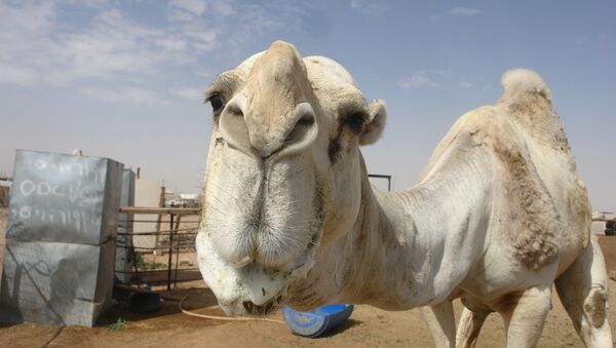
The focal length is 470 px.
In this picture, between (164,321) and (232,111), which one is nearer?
(232,111)

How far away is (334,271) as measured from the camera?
2.15 metres

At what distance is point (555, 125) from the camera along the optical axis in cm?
421

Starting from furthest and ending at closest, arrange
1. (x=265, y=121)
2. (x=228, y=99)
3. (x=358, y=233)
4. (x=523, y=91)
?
(x=523, y=91) > (x=358, y=233) > (x=228, y=99) > (x=265, y=121)

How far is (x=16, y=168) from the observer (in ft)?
26.2

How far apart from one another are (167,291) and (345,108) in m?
9.47

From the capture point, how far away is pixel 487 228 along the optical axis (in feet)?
10.7

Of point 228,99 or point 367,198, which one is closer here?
point 228,99

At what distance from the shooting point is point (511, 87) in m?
4.38

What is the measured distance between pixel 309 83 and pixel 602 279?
368cm

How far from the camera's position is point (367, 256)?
7.82ft

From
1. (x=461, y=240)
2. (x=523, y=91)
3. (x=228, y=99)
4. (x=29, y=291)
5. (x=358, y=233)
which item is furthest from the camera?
(x=29, y=291)

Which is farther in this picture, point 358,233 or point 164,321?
point 164,321

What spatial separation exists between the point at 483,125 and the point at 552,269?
117 centimetres

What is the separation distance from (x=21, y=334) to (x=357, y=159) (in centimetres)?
753

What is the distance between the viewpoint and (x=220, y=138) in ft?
5.82

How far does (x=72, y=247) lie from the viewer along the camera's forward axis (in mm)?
7973

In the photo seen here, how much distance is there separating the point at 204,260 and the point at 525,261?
251 centimetres

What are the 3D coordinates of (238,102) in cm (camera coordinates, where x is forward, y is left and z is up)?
(141, 21, 22)

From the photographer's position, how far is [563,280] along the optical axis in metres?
4.22

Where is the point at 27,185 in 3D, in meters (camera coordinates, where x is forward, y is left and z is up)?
(8.04, 4.80, -0.19)

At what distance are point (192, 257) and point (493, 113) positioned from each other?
1500 centimetres

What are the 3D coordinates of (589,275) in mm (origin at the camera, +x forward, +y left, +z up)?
(4043, -2421, -873)
